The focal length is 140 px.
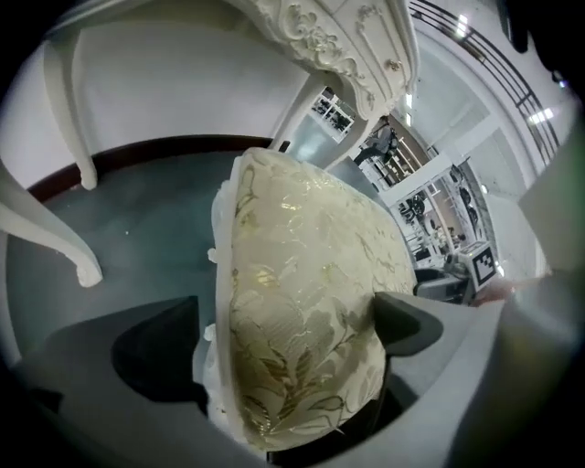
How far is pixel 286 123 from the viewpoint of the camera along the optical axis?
2.136ft

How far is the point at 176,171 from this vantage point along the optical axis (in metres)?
0.467

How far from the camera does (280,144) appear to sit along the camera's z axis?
768mm

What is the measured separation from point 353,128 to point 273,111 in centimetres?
44.6

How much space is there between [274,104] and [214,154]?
41.2 cm

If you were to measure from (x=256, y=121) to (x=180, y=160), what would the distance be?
43.6cm

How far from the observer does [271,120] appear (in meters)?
0.654

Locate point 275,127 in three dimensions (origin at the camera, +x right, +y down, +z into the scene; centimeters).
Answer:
(-10.0, -64.2, 72.0)

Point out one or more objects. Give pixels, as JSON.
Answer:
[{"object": "cushion", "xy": [301, 273]}]

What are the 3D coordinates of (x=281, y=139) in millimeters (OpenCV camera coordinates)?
(-60, -561, 736)

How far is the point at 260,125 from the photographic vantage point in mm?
654

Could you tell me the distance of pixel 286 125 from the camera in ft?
2.153

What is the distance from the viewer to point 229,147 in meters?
0.670

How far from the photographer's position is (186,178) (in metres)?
0.484
